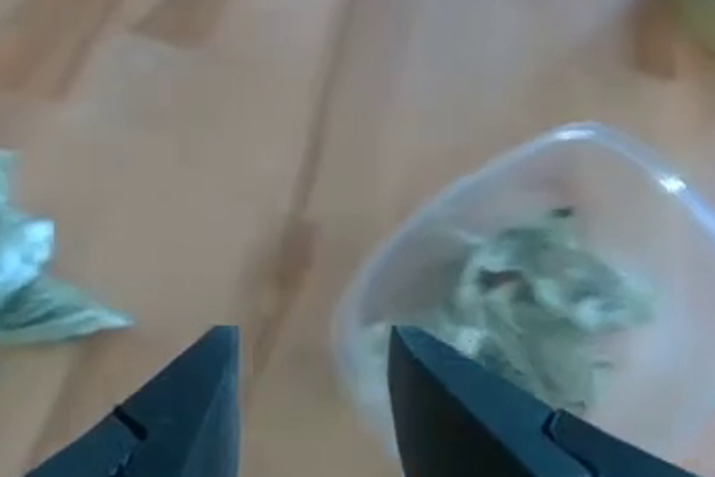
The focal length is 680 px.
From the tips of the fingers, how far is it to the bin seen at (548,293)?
6 in
